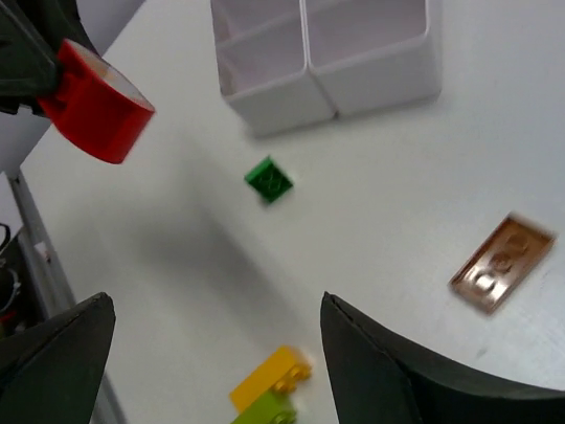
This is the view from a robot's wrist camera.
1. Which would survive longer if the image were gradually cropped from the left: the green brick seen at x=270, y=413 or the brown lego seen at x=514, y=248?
the brown lego
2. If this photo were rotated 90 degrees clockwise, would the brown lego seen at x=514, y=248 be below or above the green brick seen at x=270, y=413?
below
